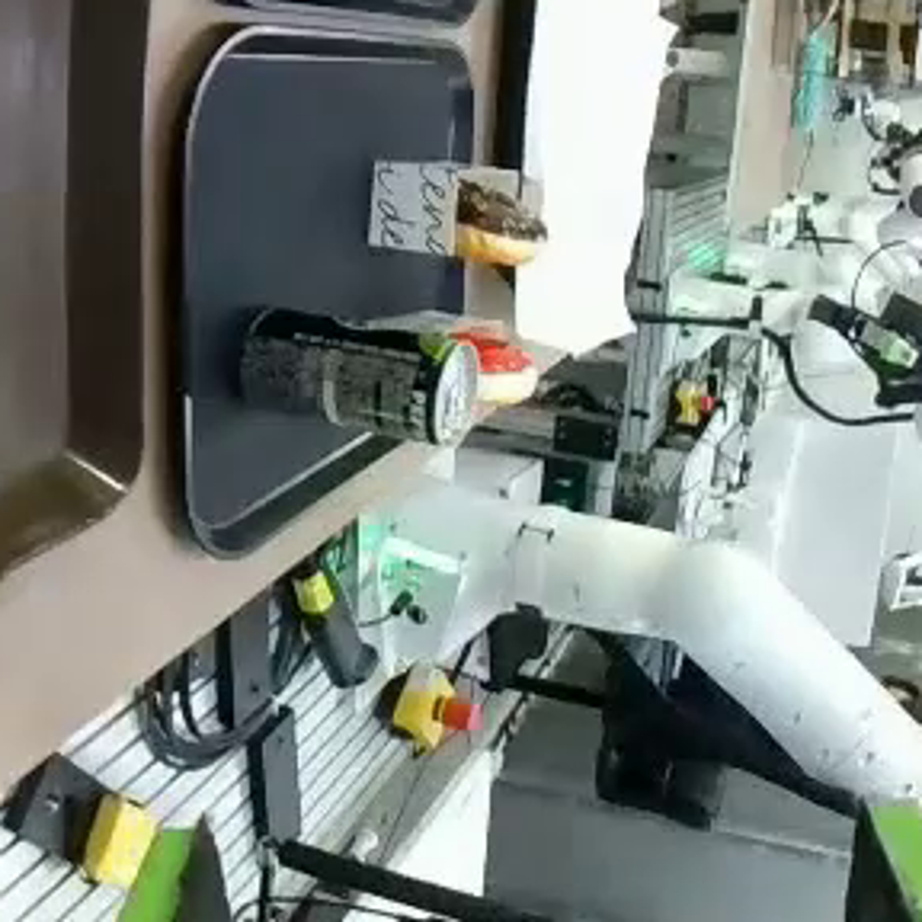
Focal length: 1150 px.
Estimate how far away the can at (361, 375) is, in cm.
57.3
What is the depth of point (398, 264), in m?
0.730
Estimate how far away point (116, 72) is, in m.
0.393
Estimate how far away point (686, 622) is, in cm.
110.7
